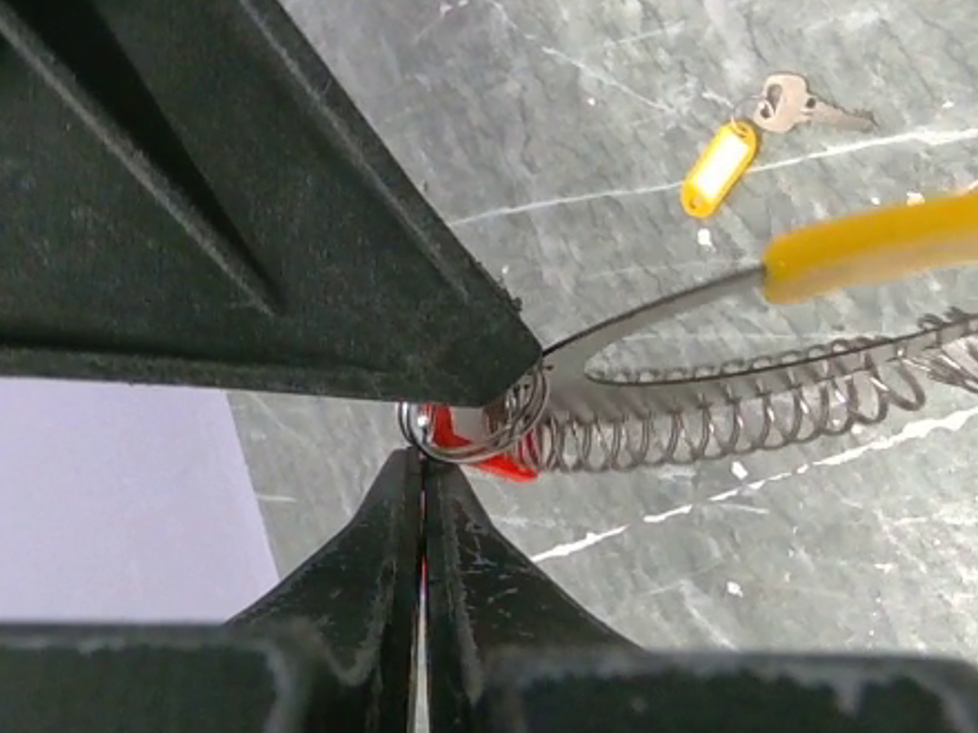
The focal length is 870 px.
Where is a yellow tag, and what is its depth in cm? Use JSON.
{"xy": [730, 152], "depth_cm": 39.5}
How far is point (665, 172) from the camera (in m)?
0.426
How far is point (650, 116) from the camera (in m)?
0.430
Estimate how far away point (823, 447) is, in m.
0.381
